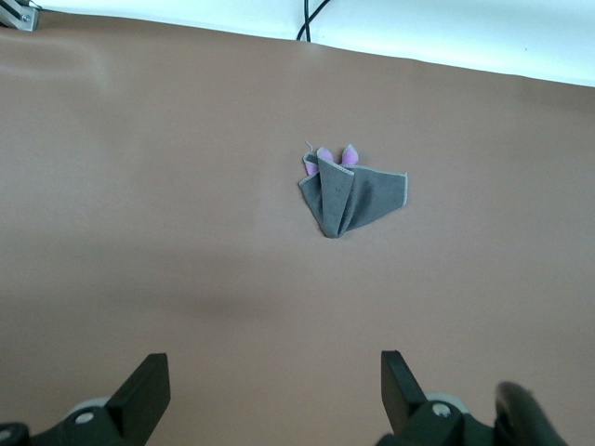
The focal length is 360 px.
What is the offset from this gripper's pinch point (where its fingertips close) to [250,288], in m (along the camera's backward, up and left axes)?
(-0.435, -0.047, 0.071)

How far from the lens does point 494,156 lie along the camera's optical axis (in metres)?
0.614

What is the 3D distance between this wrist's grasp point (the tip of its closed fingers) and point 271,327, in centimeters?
44.9

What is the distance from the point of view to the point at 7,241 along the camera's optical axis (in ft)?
1.939

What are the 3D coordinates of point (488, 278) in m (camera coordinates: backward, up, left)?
(-0.610, -0.092, -0.322)

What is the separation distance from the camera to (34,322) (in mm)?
587

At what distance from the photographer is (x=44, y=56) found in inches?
23.52

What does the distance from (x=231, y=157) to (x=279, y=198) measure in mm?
105

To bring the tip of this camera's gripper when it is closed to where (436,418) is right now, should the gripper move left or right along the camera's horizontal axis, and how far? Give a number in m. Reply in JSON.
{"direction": "right", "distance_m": 0.049}

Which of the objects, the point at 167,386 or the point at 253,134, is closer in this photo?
the point at 167,386

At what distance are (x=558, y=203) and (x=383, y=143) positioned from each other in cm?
32.0

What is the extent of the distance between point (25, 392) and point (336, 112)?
686mm

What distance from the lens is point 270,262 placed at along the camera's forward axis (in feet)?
1.975

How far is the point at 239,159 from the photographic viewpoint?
0.605 meters

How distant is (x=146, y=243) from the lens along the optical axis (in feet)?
1.956

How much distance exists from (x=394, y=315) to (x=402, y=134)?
308 millimetres

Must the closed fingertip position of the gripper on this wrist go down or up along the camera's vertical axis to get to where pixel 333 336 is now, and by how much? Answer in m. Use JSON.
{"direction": "down", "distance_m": 0.128}

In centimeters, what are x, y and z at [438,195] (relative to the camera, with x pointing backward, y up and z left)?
(-61.2, 4.9, -23.6)

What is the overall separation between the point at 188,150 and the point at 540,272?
2.084 ft

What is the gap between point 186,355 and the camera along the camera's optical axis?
590 mm

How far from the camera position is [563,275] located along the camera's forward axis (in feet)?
2.014

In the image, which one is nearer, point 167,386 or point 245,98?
point 167,386

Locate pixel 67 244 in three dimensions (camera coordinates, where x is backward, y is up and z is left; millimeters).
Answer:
(-593, -34, 386)

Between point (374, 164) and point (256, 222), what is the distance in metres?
0.222
